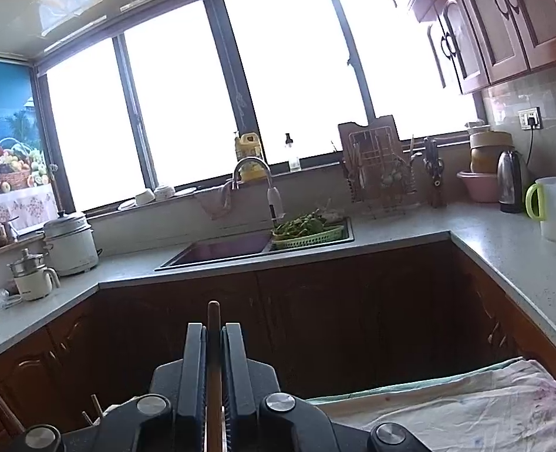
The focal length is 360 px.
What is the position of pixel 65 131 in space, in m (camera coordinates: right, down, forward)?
(-1.420, -0.668, 2.102)

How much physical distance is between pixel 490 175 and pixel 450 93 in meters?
0.46

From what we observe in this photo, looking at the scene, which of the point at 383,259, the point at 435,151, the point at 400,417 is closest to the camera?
the point at 400,417

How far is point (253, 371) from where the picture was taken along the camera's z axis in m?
0.09

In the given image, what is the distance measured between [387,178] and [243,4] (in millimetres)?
1273

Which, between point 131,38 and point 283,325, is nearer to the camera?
point 283,325

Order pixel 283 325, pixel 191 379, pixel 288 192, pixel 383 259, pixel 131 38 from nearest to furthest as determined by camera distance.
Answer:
pixel 191 379 < pixel 383 259 < pixel 283 325 < pixel 288 192 < pixel 131 38

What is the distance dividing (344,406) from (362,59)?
1.75 metres

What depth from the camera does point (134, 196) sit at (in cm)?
211.2

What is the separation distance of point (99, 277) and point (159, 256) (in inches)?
12.27

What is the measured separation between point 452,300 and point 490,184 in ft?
1.72

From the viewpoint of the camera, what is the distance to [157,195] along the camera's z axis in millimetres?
1959

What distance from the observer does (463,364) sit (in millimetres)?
1049

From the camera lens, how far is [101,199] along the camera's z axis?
216.7 centimetres

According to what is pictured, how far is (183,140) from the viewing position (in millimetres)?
2027

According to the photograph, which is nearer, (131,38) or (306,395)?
(306,395)

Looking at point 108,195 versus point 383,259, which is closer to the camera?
point 383,259

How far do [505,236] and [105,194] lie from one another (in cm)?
219.3

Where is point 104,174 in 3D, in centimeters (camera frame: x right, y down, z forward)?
(-110.6, -34.4, 213.2)

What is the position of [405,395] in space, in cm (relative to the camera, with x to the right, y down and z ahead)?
(21.2, 25.9, 50.0)

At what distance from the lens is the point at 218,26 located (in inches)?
71.89

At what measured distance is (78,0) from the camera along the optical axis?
1.52m

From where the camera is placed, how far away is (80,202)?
2.19m
